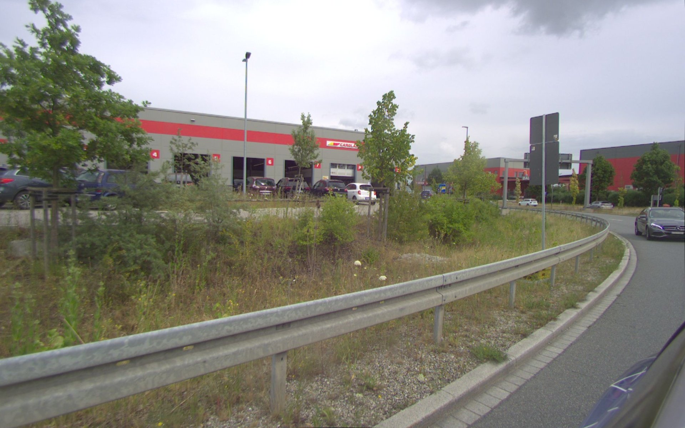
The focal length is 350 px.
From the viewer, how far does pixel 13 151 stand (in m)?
7.20

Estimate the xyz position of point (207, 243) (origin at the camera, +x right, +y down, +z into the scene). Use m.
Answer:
(-3.47, 0.86, 9.40)

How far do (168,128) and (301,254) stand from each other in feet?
82.4

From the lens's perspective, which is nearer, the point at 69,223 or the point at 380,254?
the point at 69,223

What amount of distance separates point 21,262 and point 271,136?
1098 inches

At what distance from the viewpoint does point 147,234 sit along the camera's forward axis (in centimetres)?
843

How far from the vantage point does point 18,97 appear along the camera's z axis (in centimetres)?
653

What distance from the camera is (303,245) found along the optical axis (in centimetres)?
1089

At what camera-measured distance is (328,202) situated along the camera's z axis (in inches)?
449

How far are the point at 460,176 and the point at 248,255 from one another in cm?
1484

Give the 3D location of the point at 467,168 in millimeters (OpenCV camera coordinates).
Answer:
(7397, -2280, 20209)

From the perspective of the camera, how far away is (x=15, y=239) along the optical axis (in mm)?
8353

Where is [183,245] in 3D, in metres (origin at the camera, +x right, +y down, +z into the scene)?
(-4.09, 0.92, 9.41)

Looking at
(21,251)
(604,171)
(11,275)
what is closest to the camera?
(11,275)

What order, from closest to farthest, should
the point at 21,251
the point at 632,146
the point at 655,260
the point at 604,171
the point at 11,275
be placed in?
the point at 11,275 < the point at 21,251 < the point at 655,260 < the point at 604,171 < the point at 632,146

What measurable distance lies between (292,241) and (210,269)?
115 inches

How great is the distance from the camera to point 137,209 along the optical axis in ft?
26.7

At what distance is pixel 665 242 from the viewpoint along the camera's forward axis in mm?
14316

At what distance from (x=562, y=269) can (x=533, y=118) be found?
128 inches

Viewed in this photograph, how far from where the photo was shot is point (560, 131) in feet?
25.0

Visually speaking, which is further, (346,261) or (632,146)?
(632,146)

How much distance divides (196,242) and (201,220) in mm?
1364
